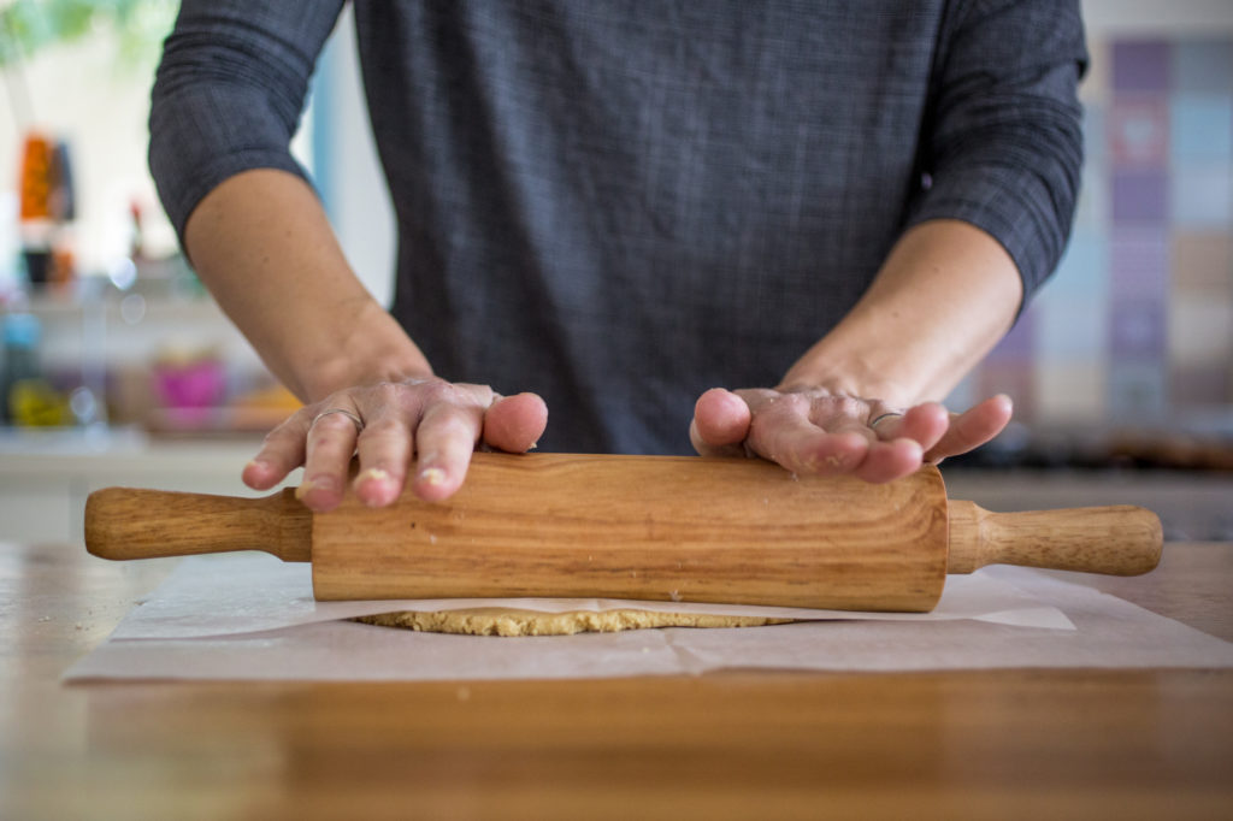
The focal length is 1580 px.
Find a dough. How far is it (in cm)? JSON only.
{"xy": [554, 622], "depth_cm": 65.4}
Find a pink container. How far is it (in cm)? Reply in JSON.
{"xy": [192, 383], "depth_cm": 207.2}
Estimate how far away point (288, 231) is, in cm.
83.6
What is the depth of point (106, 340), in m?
2.167
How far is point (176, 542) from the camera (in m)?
0.690
